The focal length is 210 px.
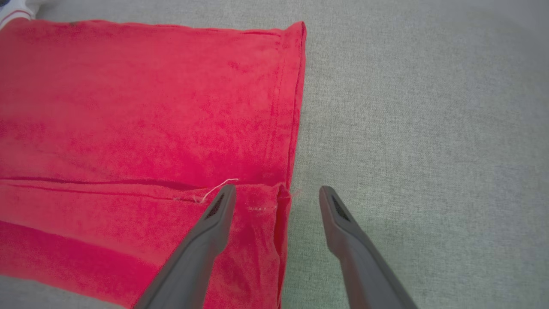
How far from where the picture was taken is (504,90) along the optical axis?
19.2cm

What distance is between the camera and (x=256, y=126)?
16.6 cm

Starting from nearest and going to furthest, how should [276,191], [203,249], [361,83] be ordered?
[203,249], [276,191], [361,83]

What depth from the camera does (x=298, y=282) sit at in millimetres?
135

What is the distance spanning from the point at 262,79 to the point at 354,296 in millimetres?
163

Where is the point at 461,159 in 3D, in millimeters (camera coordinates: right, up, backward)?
(149, -5, -162)

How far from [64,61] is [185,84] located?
0.123 m

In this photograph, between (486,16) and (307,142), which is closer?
(307,142)

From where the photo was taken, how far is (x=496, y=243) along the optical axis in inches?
5.58

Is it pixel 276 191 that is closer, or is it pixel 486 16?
pixel 276 191

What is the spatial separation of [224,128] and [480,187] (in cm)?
20.1

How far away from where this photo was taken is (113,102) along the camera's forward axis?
0.172m

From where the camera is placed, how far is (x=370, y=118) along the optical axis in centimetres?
17.4

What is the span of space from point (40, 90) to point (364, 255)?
0.271m

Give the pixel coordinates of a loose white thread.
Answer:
(208,192)

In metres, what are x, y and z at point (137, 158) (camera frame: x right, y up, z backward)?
(-0.099, -0.004, -0.154)

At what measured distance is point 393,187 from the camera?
0.153 metres

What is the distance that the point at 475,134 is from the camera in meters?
0.171
